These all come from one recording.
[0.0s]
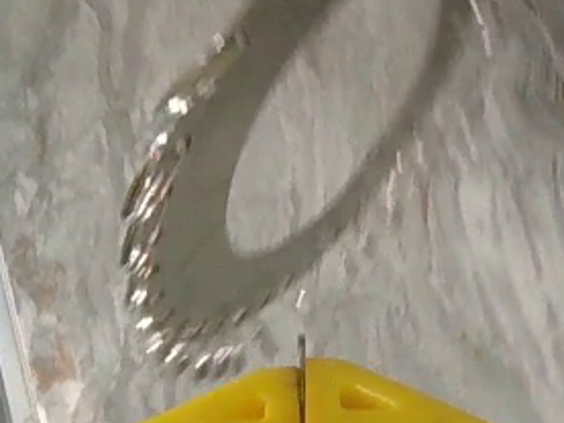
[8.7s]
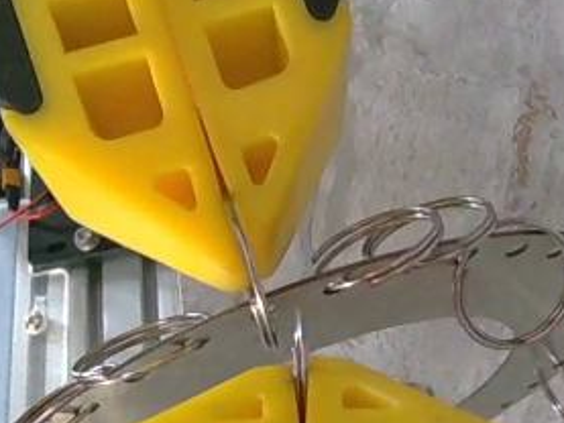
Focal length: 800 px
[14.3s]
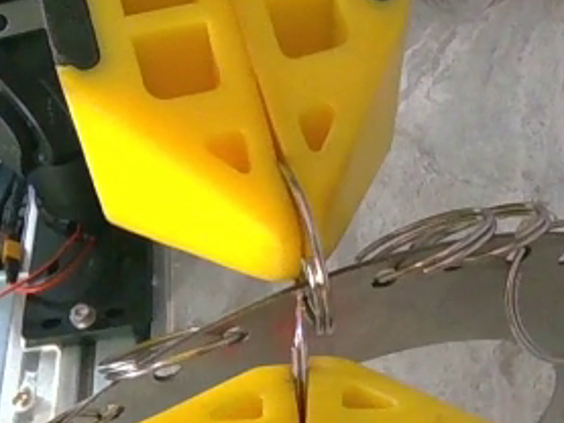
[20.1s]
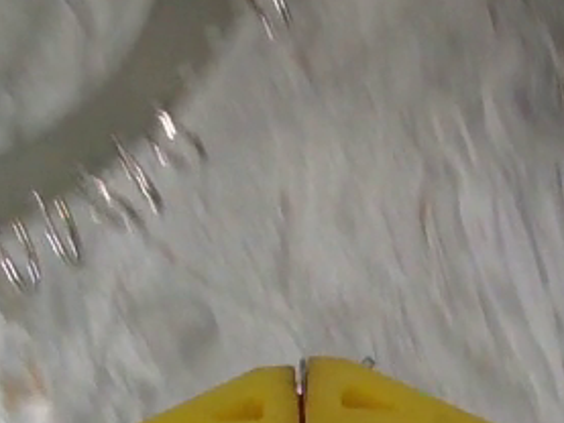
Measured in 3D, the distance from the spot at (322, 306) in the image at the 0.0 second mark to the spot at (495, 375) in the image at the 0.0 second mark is 7cm.
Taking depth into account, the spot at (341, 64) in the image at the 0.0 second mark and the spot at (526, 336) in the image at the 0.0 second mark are 15cm apart.
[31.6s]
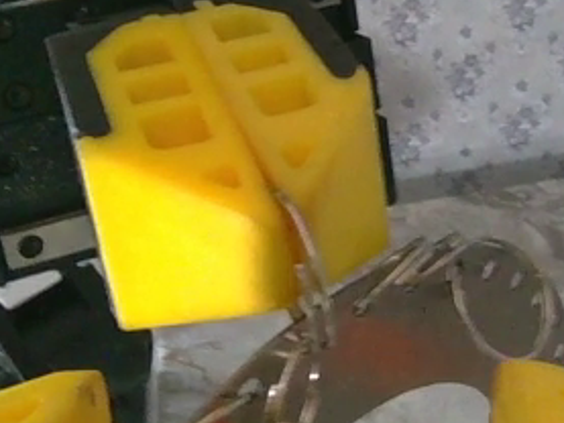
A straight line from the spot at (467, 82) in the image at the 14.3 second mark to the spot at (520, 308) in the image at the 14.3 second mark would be 41cm long.
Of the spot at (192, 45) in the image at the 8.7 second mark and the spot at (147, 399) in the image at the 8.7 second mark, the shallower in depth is the spot at (192, 45) in the image at the 8.7 second mark.
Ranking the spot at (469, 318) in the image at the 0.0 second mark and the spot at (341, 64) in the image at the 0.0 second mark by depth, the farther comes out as the spot at (341, 64) in the image at the 0.0 second mark.
